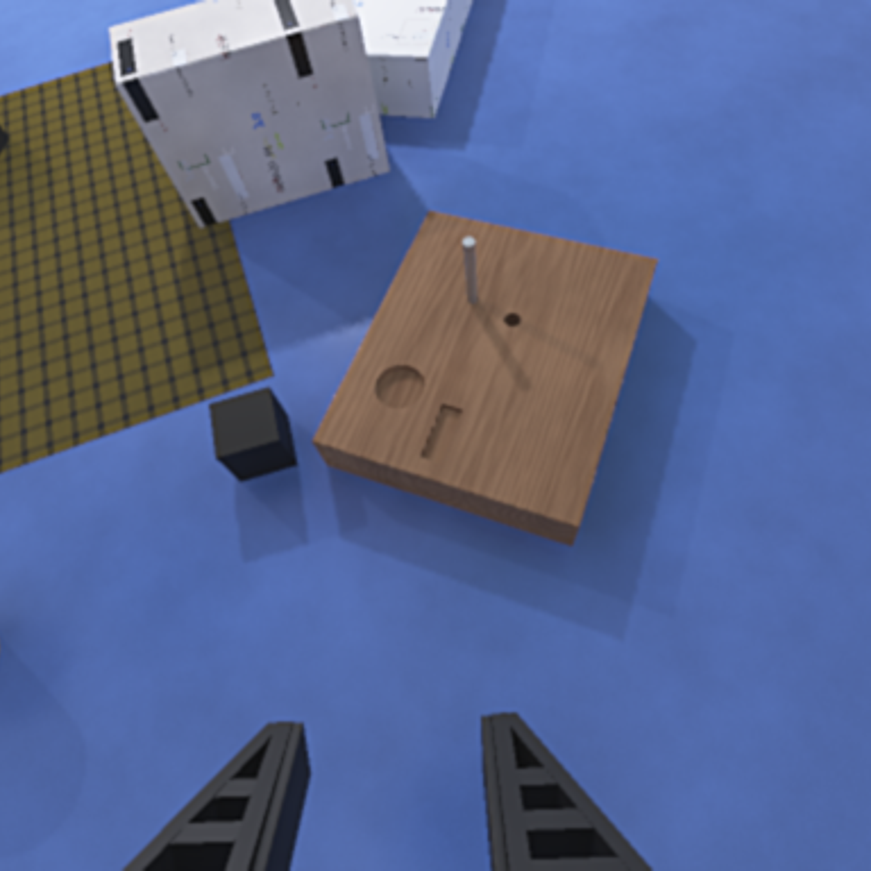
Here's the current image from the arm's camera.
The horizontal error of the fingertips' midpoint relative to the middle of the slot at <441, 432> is 5 inches.
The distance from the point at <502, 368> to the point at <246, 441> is 5 inches.
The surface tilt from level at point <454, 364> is 0°.
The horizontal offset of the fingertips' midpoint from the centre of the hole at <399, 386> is 6 inches.
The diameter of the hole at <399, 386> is 1 inch.
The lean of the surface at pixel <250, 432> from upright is 90°.
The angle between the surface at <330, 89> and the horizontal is 90°.
